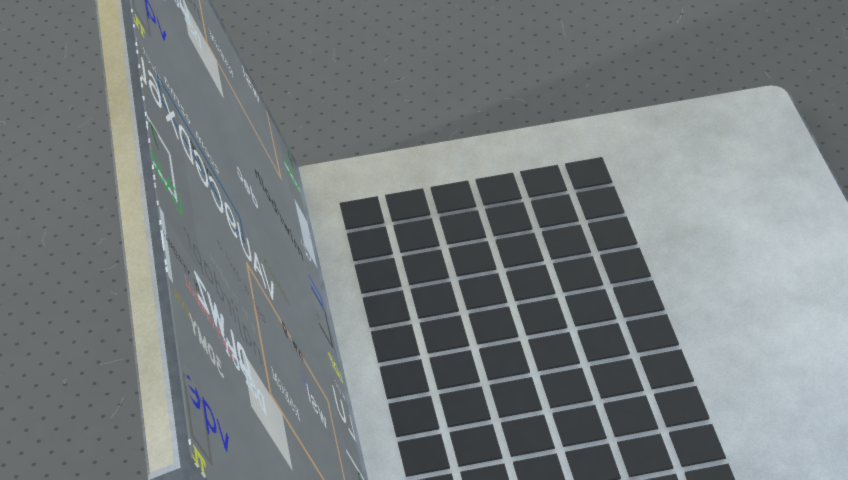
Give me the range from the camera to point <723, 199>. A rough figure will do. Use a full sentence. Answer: Judging by eye, point <723, 199> is 30 in from the camera.
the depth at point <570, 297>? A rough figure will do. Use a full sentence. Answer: Judging by eye, point <570, 297> is 28 in from the camera.
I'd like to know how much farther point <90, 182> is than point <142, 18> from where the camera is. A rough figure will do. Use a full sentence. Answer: Relative to the camera, point <90, 182> is deeper than point <142, 18> by 9 in.
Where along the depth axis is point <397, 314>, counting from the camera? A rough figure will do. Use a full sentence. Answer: The estimated depth of point <397, 314> from the camera is 28 in.
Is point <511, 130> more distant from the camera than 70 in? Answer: No
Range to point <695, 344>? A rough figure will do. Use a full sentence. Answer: The estimated depth of point <695, 344> from the camera is 28 in.
